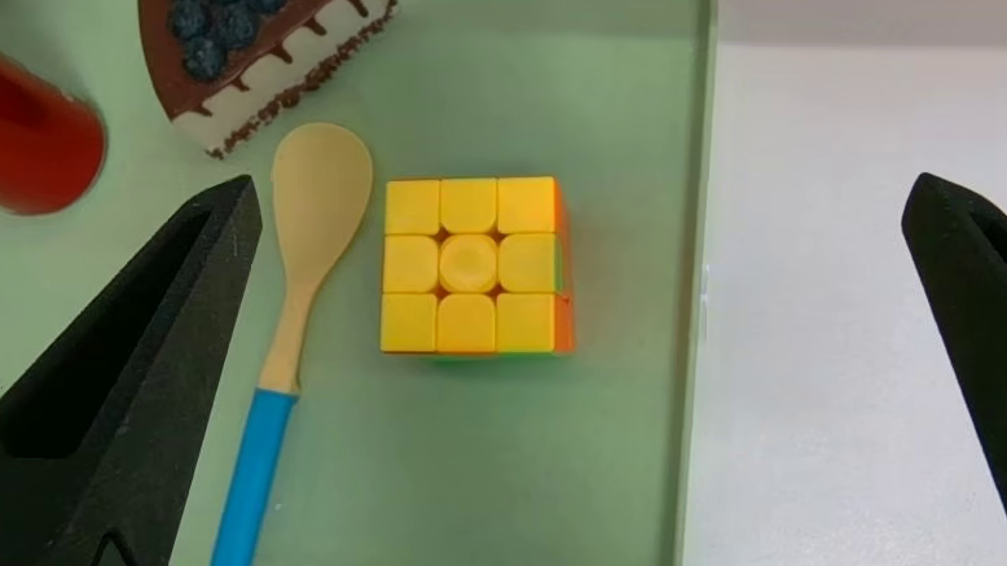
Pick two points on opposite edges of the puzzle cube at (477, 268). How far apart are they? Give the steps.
Actual span ≈ 5.5 cm
Opposite edges: (477, 179), (477, 355)
Apparent span = 355 - 179 = 176 px
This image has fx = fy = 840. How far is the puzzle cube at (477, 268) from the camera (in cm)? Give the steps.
Distance = focal length × actual span / apparent span = 840 × 5.5 / 176 = 26.2 cm
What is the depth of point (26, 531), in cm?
6.6
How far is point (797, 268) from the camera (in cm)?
30.3
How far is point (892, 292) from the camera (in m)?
0.297
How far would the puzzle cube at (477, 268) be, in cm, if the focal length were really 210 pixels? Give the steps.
Distance = focal length × actual span / apparent span = 210 × 5.5 / 176 = 6.6 cm
